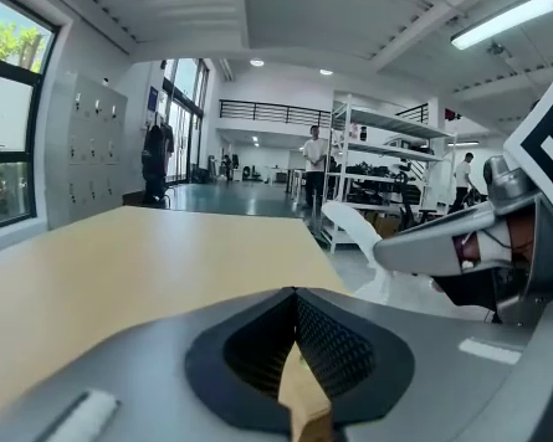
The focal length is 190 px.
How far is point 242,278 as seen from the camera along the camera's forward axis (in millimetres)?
421

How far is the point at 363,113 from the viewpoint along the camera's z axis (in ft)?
6.25

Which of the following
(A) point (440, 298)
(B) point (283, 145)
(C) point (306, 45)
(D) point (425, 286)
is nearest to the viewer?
(A) point (440, 298)

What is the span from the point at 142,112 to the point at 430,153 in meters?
4.81

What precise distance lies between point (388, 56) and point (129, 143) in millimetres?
4030

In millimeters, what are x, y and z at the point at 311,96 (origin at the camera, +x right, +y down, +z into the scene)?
(854, -3209, 4152)

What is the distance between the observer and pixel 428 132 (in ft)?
6.84

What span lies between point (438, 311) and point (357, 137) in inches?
81.02

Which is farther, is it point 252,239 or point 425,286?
point 425,286

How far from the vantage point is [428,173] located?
8.362 feet

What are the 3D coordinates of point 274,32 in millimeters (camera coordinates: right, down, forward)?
(-91, -2396, 1733)

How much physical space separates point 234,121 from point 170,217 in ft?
14.82

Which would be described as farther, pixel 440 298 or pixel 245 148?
pixel 245 148

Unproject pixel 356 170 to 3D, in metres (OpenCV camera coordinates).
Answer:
(1.065, -0.668, 2.322)

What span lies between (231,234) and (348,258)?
1809mm

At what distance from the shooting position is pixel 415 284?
1558 millimetres

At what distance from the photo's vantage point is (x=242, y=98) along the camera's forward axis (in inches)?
166.26

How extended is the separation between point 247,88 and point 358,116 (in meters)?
3.44

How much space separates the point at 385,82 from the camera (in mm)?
2153

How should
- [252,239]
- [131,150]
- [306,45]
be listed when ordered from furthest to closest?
[131,150]
[306,45]
[252,239]

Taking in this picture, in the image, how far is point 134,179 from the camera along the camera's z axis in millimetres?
2807

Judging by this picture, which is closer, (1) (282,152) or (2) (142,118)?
(2) (142,118)

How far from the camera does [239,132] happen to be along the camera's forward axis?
4.59 m
